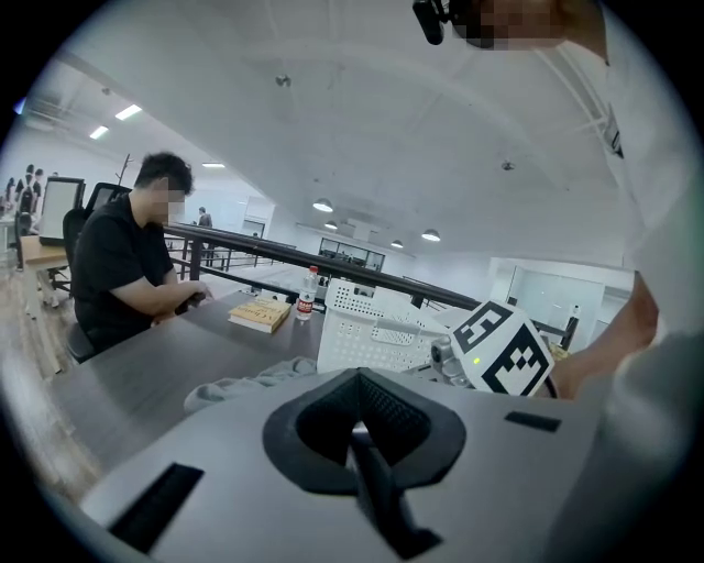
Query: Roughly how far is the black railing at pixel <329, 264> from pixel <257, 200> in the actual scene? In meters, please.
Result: Roughly 5.031 m.
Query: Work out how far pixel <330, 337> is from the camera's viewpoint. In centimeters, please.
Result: 26.6 cm.
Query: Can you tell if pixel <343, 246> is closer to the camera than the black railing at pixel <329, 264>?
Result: no
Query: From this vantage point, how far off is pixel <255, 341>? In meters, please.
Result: The camera is 0.414 m from pixel <255, 341>.
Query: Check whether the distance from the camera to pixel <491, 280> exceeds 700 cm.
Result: no
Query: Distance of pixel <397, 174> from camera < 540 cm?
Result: yes
